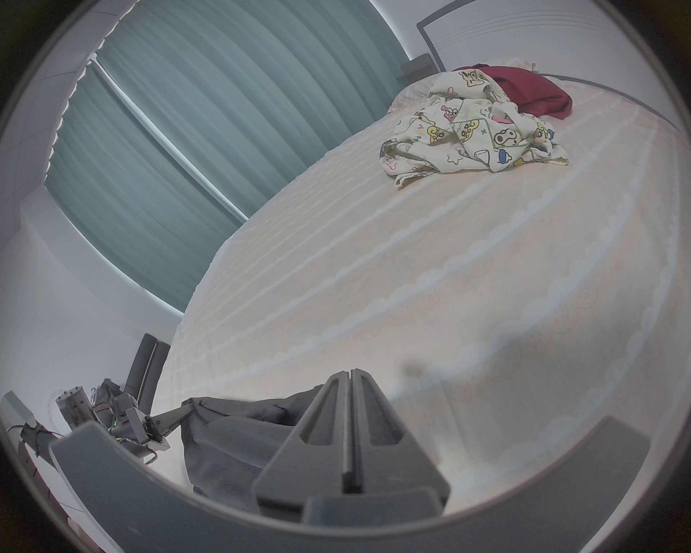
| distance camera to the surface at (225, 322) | 15.0 in |
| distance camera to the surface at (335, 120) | 42.7 in |
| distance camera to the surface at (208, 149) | 39.1 in |
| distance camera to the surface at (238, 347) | 11.3 in |
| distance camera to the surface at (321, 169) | 29.1 in |
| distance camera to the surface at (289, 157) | 46.9 in |
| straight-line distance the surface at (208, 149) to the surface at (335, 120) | 37.3 in |
